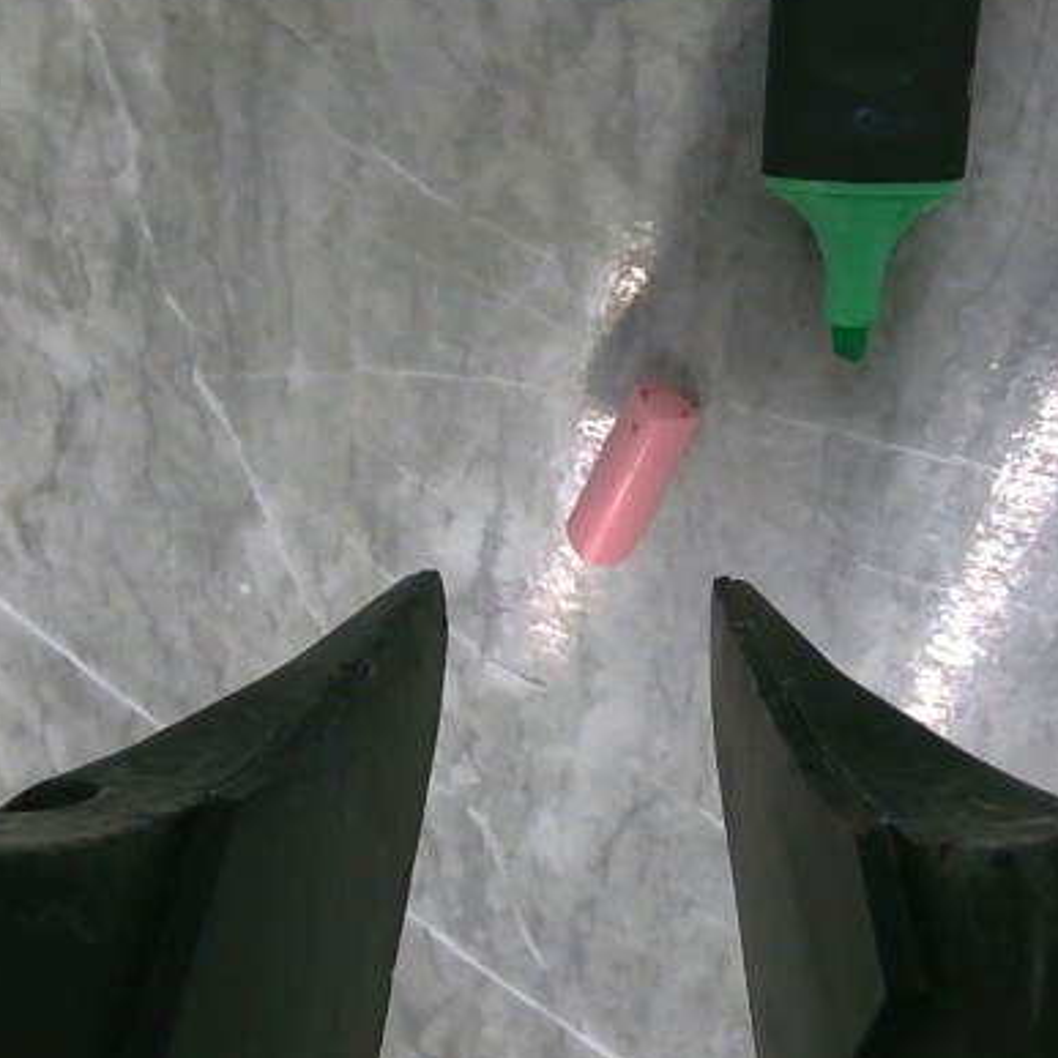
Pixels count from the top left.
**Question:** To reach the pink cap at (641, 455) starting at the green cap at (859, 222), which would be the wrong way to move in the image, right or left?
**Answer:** right

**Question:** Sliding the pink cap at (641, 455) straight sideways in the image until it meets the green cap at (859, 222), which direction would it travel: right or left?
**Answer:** right

